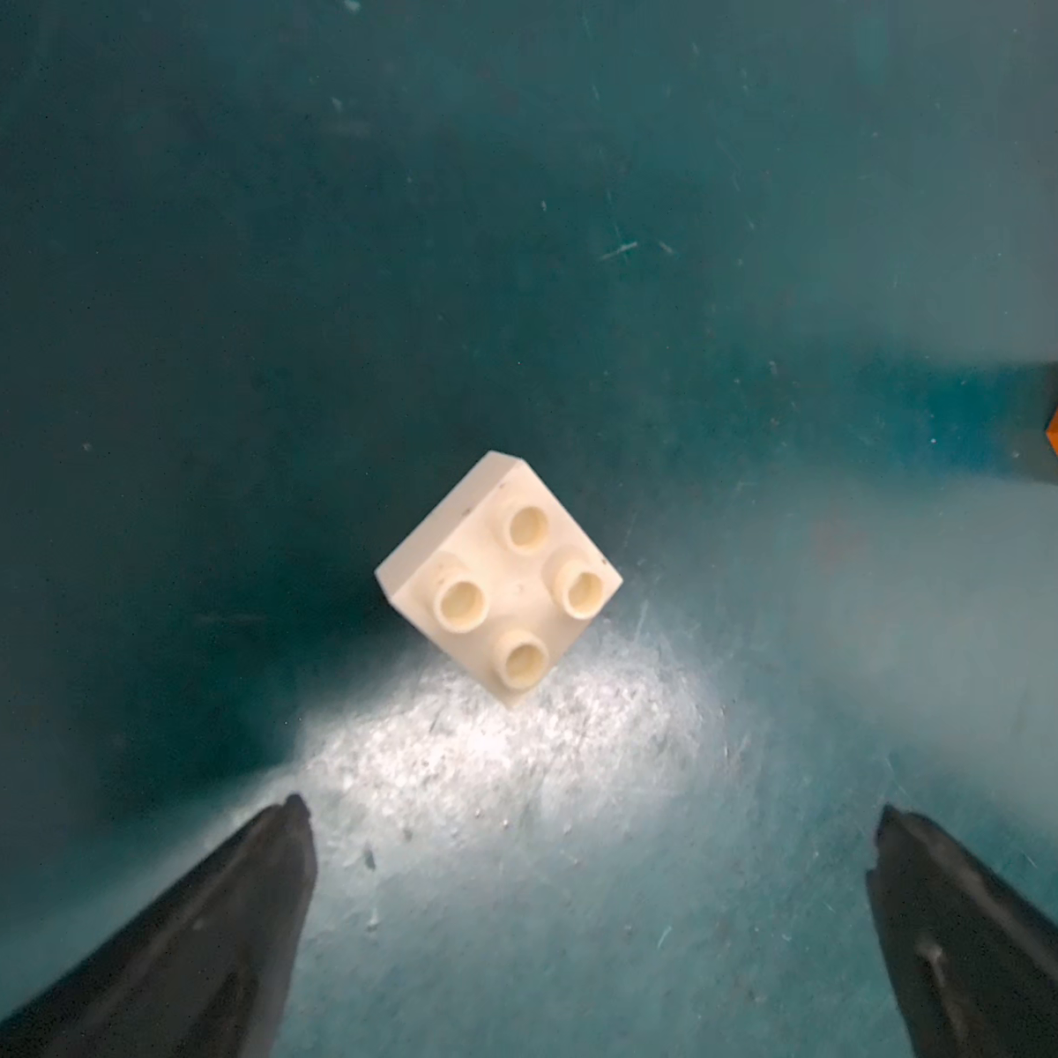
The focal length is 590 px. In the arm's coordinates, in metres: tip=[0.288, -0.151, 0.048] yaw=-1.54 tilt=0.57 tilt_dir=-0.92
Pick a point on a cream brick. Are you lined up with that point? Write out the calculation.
Cream brick: pixel (499, 577)
Where the gripper would land: (514, 737)
Gap right in the picture ≈ -0.008 m
Gap up in the picture ≈ 0.038 m
Picture right, in the arm's axes = (cos(yaw), sin(yaw)) = (cos(-1.54), sin(-1.54)) = (0.031, -1.000)
Picture up, in the arm's axes = (-sin(yaw), cos(yaw)) = (1.000, 0.031)
Move = gap right · picture right + gap up · picture up = -0.008 · (0.031, -1.000) + 0.038 · (1.000, 0.031) = (0.038, 0.009) m
New position = tip + move = (0.288, -0.151) + (0.038, 0.009) = (0.326, -0.142) m
Length of the move = √(0.038² + 0.009²) = 0.039 m
Lined up (within 0.02 m)? 0.039 ≥ 0.02, so no
